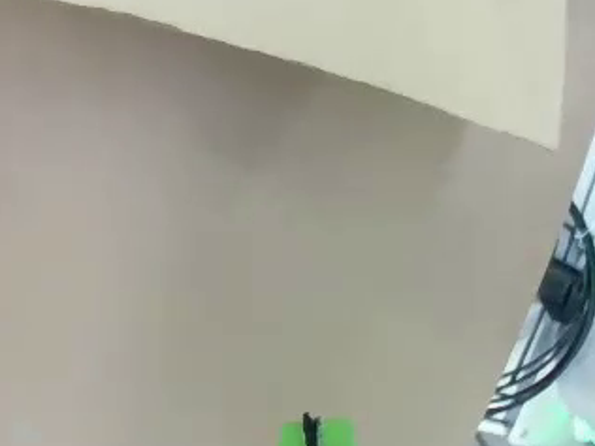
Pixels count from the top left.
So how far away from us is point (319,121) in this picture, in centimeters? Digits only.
44.4

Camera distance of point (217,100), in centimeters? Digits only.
43.7

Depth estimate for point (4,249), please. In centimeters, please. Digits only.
45.1

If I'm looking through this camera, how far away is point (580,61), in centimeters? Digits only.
44.2

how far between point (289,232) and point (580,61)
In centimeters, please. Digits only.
23.8

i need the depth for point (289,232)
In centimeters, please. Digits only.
46.0

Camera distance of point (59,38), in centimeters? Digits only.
42.0

